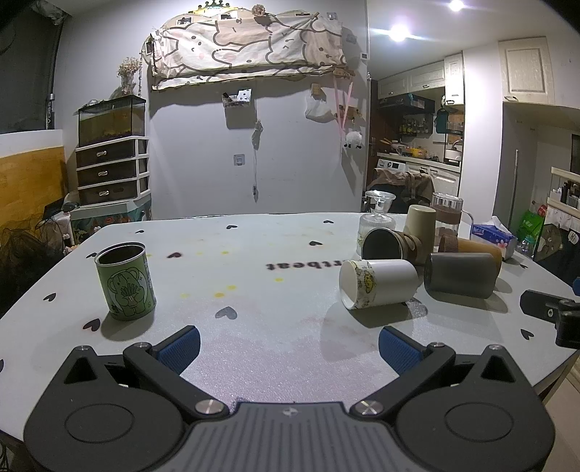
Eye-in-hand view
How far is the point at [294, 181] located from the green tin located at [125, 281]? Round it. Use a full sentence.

The direct distance between the point at [294, 181] and the green tin located at [125, 281] works out to 115 cm.

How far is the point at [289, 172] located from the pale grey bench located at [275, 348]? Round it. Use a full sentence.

The direct distance between the point at [289, 172] and the pale grey bench located at [275, 348] works out to 116 cm.

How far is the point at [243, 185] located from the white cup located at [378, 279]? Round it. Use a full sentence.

The direct distance between the point at [243, 185] and the white cup located at [378, 279] works out to 111 cm.

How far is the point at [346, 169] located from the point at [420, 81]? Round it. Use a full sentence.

The direct distance between the point at [346, 169] and the point at [420, 81] works out to 189 cm.

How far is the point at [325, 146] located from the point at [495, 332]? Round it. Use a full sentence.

The direct distance between the point at [325, 146] and the point at [495, 332] works out to 120 cm.

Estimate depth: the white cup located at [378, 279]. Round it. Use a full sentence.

Seen from the camera, the white cup located at [378, 279] lies at a depth of 32 cm.

